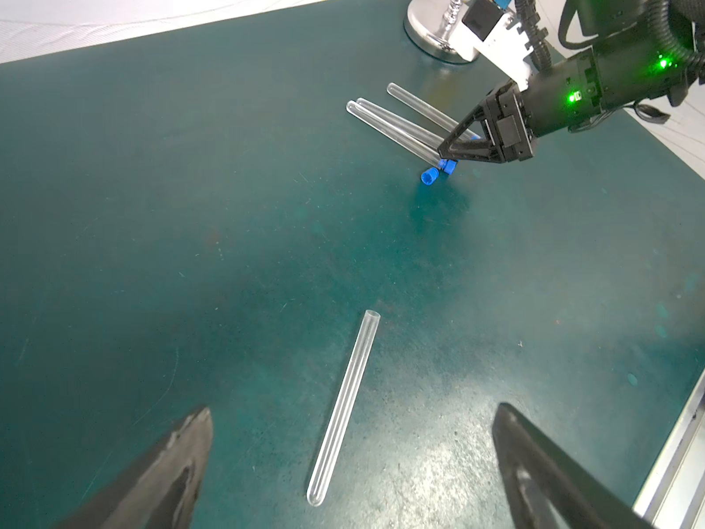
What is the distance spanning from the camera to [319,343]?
0.930 feet

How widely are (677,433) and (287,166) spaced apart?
1.654 ft

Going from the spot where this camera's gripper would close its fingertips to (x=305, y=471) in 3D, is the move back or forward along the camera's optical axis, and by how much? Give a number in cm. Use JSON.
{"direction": "forward", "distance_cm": 14.8}

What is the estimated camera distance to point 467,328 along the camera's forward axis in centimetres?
31.8

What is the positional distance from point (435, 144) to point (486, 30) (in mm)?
145

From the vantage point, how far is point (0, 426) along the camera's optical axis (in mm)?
218

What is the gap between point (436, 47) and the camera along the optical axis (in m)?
0.480

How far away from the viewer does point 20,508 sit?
206 mm

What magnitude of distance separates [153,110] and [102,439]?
12.66 inches

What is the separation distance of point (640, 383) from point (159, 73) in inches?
26.15

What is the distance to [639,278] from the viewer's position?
392mm

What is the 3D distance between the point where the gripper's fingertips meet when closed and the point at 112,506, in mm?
60

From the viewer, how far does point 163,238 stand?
0.957ft

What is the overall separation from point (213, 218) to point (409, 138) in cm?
27.2

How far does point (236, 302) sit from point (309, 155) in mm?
188

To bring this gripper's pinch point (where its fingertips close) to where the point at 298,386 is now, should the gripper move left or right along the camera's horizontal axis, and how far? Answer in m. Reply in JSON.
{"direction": "left", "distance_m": 0.047}

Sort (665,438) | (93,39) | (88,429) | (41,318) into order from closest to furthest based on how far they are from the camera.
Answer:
1. (88,429)
2. (41,318)
3. (665,438)
4. (93,39)

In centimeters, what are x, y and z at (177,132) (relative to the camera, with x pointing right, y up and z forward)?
(-20.4, 14.4, 34.0)

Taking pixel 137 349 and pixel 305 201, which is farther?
pixel 305 201

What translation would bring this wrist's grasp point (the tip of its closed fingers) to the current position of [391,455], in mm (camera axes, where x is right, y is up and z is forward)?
(33, -106, 164)

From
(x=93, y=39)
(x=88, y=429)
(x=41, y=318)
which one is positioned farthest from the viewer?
(x=93, y=39)

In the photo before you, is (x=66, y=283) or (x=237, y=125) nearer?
(x=66, y=283)

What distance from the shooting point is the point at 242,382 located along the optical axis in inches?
10.20

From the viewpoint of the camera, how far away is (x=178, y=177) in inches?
12.58

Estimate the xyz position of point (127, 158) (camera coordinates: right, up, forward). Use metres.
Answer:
(-0.243, 0.108, 0.316)

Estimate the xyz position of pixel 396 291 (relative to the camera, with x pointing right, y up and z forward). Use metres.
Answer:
(0.047, -0.027, 0.318)
